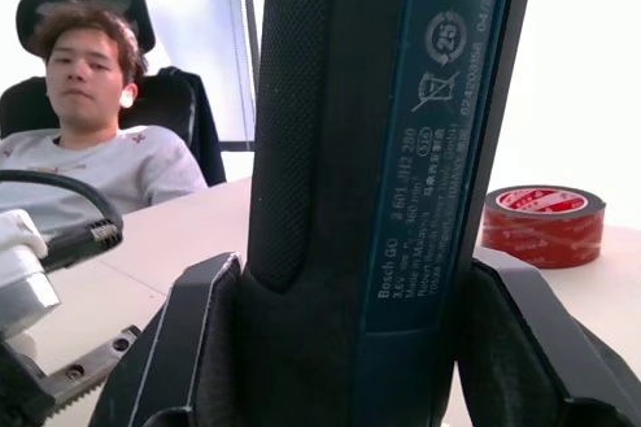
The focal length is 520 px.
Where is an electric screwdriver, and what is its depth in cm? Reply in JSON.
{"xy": [388, 61], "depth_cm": 6.1}
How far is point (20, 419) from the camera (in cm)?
14.4
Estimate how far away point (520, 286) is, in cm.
7.1
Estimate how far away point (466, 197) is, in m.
0.069
